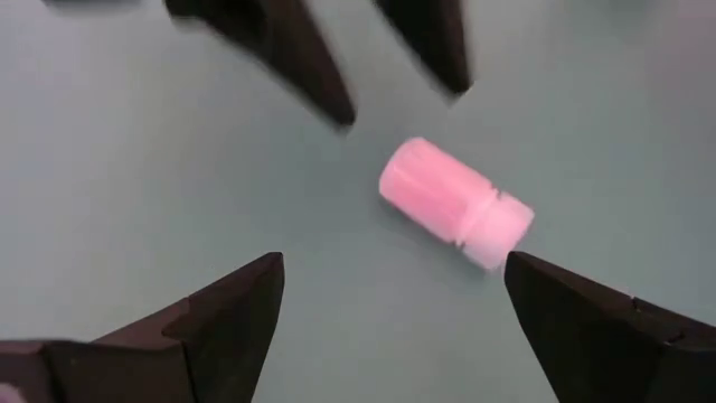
The estimated width of the pink bottle is 33 millimetres.
From the viewpoint of this photo, the pink bottle is 155 millimetres away.
The actual length of the pink bottle is close to 63 millimetres.
